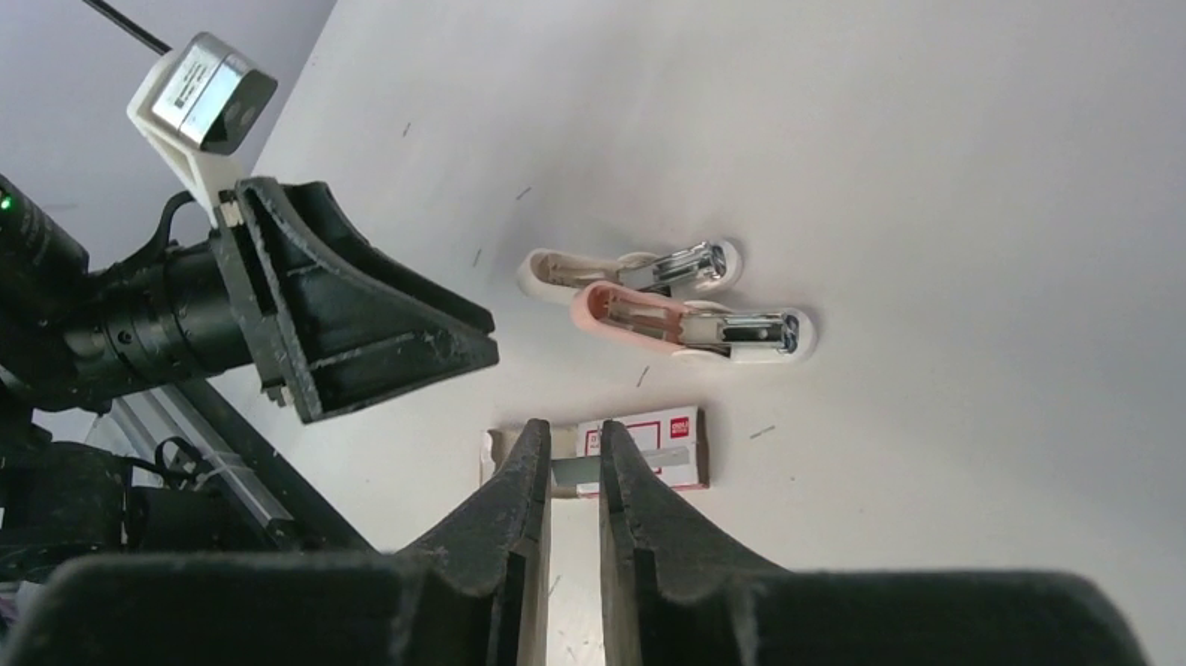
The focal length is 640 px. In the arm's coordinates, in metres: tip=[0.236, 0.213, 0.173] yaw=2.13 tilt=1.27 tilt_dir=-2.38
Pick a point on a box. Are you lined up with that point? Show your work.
Box: pixel (669, 432)
Going straight down, the gripper lands at: (791, 495)
Gap right in the image ≈ -0.051 m
Gap up in the image ≈ 0.032 m
Image right, in the arm's axes = (cos(yaw), sin(yaw)) = (cos(2.13), sin(2.13)) = (-0.531, 0.848)
Image up, in the arm's axes = (-sin(yaw), cos(yaw)) = (-0.848, -0.531)
Move = gap right × image right + gap up × image up = -0.051 × (-0.531, 0.848) + 0.032 × (-0.848, -0.531) = (0.000, -0.060) m
New position = tip + move = (0.236, 0.213) + (0.000, -0.060) = (0.236, 0.153) m
Length of the move = √(0.000² + (-0.060)²) = 0.060 m
Lined up (within 0.02 m)? 0.060 ≥ 0.02, so no
